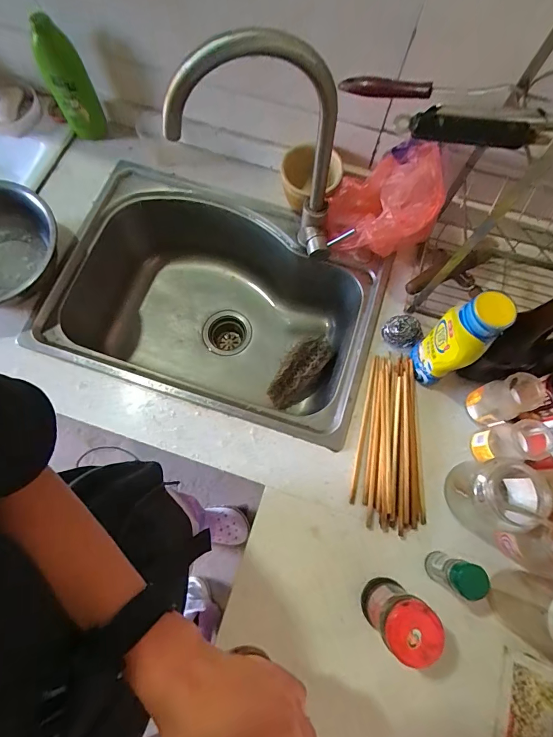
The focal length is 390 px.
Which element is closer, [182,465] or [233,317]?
[233,317]

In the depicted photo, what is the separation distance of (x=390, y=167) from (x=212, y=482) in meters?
1.081

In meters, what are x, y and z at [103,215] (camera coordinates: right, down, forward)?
(-0.358, -0.317, 0.799)

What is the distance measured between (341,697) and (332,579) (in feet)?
0.485

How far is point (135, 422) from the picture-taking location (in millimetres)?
637

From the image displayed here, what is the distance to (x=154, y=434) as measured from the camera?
63.0 cm

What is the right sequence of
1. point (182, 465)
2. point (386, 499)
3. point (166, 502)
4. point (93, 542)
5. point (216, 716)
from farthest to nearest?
point (182, 465) > point (386, 499) > point (166, 502) > point (93, 542) > point (216, 716)

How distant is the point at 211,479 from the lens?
1.326 meters

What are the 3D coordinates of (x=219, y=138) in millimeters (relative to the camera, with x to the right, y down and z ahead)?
(-109, -443, 742)

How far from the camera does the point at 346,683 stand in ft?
1.770

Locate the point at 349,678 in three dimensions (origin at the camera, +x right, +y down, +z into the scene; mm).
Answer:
(102, 434, 541)

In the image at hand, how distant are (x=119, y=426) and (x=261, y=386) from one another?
32.0 cm

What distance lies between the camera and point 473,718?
1.715 ft

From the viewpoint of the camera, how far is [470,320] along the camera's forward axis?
0.479 meters

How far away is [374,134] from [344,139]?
5.7 cm

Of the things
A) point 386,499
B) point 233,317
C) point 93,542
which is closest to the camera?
point 93,542

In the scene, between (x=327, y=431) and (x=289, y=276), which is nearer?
(x=327, y=431)

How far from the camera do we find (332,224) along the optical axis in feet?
2.419

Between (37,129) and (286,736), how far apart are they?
1112 mm

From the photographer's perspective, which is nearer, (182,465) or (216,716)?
(216,716)

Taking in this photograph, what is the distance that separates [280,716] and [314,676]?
34.3 cm

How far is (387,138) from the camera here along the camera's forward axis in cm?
65.1

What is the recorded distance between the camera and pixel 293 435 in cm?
63.5
